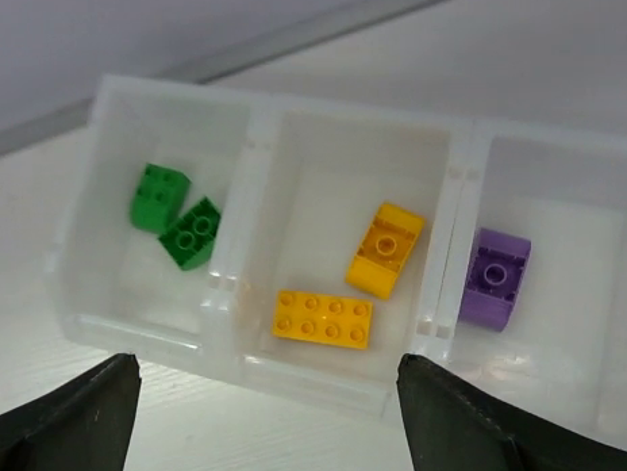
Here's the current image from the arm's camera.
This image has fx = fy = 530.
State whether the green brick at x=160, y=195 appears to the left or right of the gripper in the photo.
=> left
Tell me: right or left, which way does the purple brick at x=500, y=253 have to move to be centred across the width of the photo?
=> left
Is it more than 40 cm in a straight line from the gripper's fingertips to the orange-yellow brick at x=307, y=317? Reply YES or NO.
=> NO
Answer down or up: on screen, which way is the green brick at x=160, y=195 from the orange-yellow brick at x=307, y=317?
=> up
